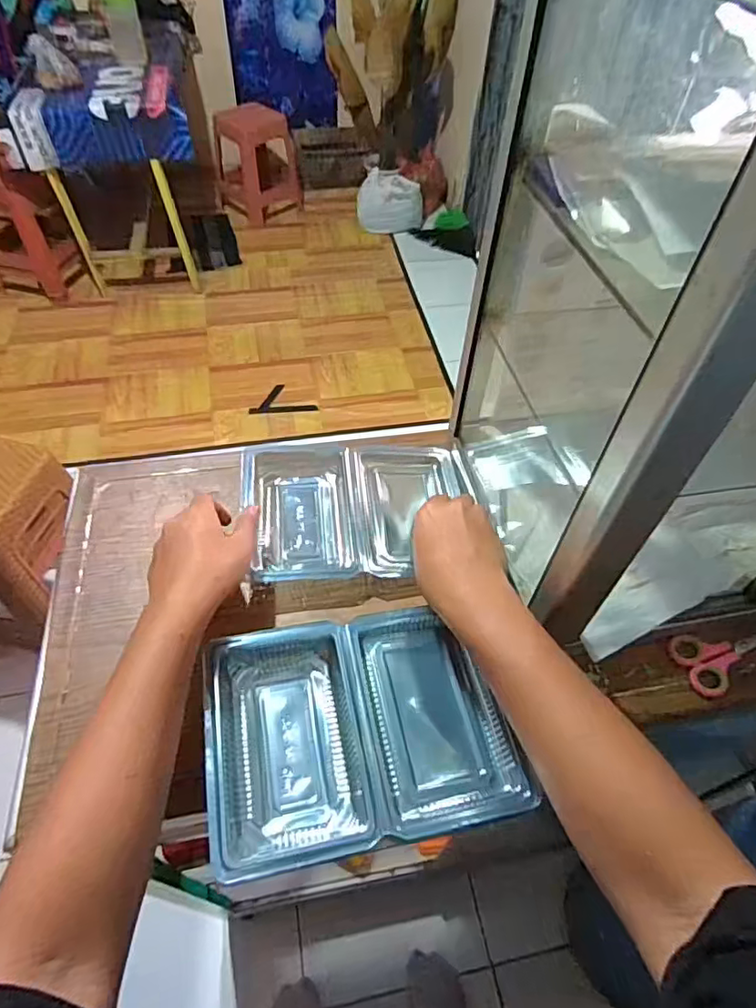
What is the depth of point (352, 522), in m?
0.63
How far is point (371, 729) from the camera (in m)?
0.46
